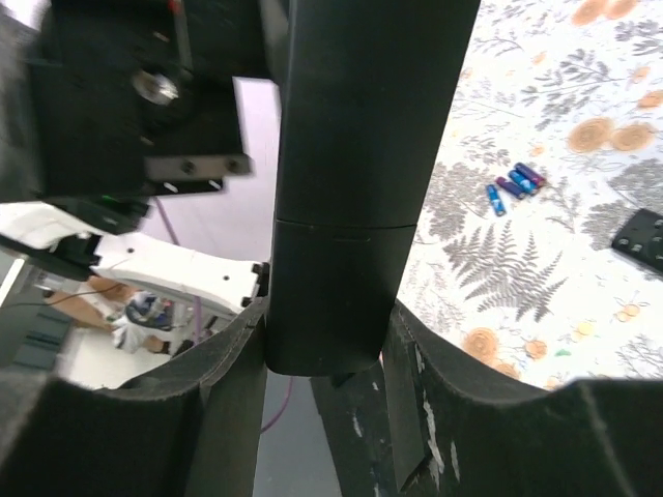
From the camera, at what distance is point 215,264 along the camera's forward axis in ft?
1.696

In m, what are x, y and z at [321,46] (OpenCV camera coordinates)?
(-0.002, -0.042, 0.082)

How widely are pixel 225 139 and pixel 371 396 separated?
0.392 metres

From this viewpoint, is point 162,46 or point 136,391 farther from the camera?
point 162,46

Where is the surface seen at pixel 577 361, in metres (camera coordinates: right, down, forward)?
(0.200, 0.088, 0.327)

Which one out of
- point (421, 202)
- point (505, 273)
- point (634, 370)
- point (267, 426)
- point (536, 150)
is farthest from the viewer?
point (267, 426)

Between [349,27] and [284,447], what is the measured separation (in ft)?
1.977

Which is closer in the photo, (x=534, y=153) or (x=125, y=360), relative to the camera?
(x=534, y=153)

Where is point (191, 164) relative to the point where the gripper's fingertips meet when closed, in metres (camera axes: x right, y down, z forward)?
(-0.061, -0.058, 0.029)

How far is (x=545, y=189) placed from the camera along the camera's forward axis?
41.7 centimetres

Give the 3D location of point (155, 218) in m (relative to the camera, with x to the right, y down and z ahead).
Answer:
(-0.331, -0.064, 0.762)

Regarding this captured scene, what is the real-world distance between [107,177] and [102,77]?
3.9cm

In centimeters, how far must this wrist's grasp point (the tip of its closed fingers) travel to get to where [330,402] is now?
43.7

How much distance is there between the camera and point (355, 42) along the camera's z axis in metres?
0.082

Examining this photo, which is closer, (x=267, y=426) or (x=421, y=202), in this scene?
(x=421, y=202)

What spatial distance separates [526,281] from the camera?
39.2 cm

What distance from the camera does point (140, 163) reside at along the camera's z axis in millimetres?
166

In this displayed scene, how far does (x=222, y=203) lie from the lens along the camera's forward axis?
0.786 metres

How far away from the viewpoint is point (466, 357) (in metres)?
0.090

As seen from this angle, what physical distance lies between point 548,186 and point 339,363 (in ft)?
1.230

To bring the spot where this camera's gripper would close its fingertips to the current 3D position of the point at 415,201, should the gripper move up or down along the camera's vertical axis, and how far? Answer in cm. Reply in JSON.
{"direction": "up", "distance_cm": 3.3}

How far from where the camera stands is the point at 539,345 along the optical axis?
1.173 feet

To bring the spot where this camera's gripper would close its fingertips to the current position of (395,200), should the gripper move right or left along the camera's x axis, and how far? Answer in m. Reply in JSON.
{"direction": "right", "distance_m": 0.017}

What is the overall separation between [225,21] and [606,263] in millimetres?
342

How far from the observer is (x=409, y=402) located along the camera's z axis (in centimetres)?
9.8

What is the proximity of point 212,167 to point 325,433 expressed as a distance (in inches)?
17.45

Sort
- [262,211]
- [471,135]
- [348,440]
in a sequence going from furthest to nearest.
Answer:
[262,211] → [471,135] → [348,440]
